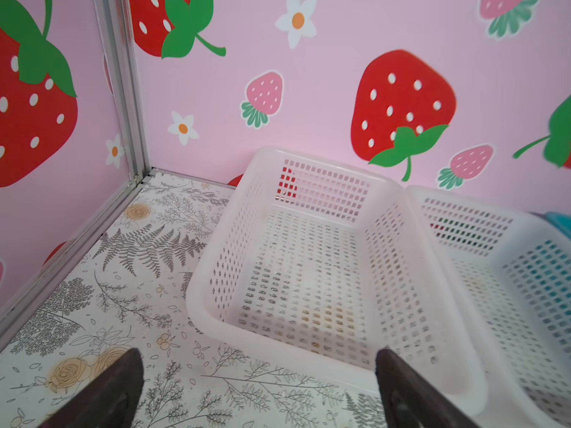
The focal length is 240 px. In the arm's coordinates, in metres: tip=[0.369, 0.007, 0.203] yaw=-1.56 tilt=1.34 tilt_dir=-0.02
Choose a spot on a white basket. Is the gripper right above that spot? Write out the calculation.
White basket: pixel (319, 272)
Where the gripper would land: below the image
Gap right in the image ~ 0.126 m
Gap up in the image ~ 0.205 m
Image right, in the arm's axes = (cos(yaw), sin(yaw)) = (cos(-1.56), sin(-1.56)) = (0.011, -1.000)
Image up, in the arm's axes = (-sin(yaw), cos(yaw)) = (1.000, 0.011)
Move = gap right * image right + gap up * image up = 0.126 * (0.011, -1.000) + 0.205 * (1.000, 0.011) = (0.206, -0.124) m
Target = tip + move = (0.369, 0.007) + (0.206, -0.124) = (0.575, -0.117) m
Distance to move = sqrt(0.206**2 + (-0.124)**2) = 0.240 m
Lined up (within 0.02 m)? 0.240 >= 0.02, so no
